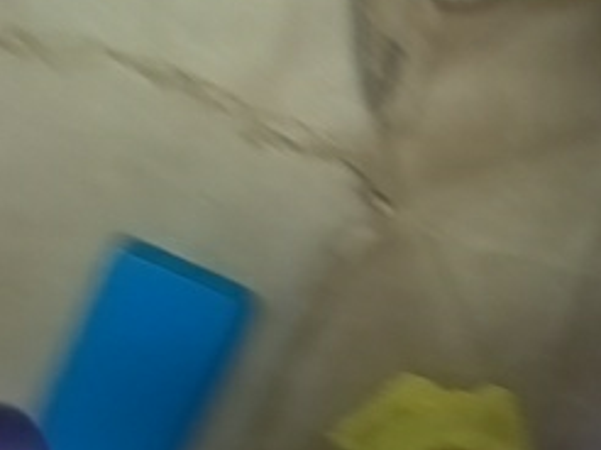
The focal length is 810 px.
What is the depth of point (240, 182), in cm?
17.3
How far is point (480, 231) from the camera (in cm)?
17.6
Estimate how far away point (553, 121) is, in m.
0.170
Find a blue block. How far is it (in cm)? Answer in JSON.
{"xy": [152, 353], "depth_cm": 16.0}
